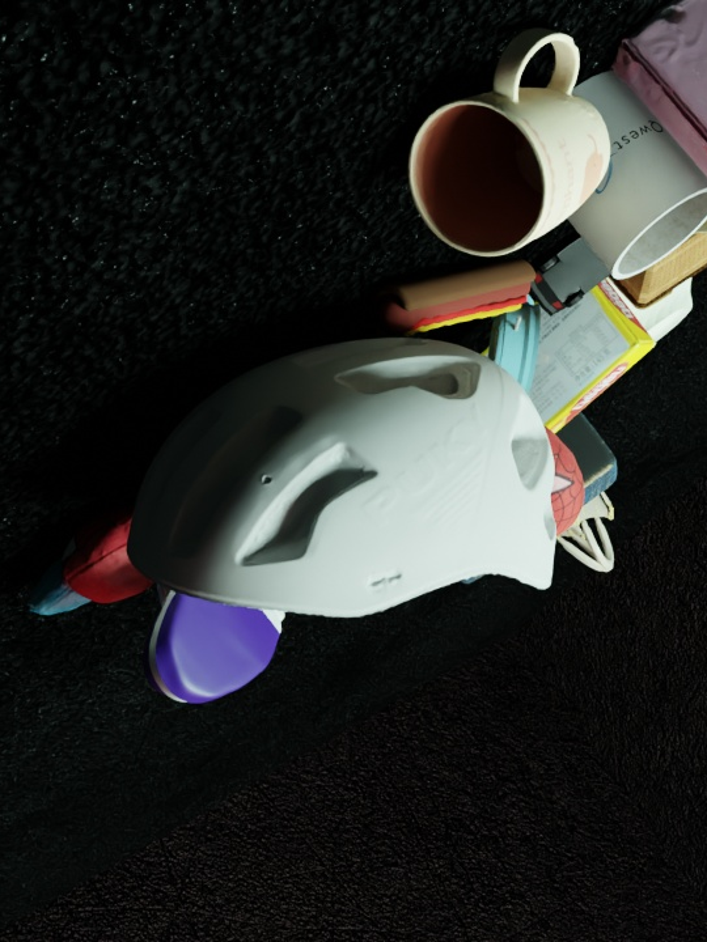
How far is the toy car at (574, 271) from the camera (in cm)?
95.3
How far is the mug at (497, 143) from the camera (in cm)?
65.7
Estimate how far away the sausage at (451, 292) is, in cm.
84.9
